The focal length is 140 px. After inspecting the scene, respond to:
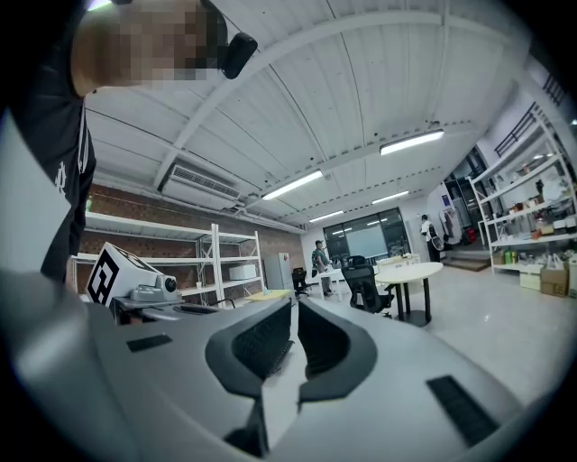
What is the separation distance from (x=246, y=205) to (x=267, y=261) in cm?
163.6

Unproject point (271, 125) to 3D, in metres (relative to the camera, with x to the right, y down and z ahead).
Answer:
(-0.273, -1.377, 1.504)

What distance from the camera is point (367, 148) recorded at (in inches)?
78.94

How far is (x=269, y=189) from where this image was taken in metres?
2.97

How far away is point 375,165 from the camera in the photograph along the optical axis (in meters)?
2.65

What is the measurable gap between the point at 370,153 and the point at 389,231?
12.568ft

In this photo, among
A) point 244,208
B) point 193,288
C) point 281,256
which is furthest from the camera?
point 281,256

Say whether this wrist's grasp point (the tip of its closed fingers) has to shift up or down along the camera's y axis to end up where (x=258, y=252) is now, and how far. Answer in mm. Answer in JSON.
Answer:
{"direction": "down", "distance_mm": 413}

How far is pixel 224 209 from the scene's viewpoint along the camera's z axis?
2.95m

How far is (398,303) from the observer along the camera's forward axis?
1.42 m

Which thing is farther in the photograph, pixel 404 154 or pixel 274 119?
pixel 404 154

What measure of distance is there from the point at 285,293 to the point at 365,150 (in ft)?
9.54

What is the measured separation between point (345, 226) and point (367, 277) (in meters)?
4.11

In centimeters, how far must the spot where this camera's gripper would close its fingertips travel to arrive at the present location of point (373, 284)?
179.3

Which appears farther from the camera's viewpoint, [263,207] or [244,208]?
[263,207]

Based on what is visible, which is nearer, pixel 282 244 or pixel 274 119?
pixel 274 119

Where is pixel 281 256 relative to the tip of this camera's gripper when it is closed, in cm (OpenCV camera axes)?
(-29.4, 67.2, 357.6)

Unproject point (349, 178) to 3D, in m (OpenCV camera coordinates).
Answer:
(1.400, -1.293, 3.066)

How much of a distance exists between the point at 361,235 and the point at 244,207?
14.482 ft

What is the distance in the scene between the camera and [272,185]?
2.88m

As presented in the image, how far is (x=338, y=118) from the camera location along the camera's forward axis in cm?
149.0

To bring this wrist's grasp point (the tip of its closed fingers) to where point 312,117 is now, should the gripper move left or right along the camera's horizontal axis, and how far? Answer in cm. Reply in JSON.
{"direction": "right", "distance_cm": 26.6}

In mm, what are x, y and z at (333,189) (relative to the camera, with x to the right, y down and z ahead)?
(1110, -1138, 3526)

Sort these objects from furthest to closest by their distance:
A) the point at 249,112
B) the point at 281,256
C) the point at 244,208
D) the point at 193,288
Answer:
the point at 281,256
the point at 244,208
the point at 193,288
the point at 249,112

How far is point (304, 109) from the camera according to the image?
1331 millimetres

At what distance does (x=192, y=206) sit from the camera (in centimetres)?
220.3

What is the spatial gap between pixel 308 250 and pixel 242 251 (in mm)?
3486
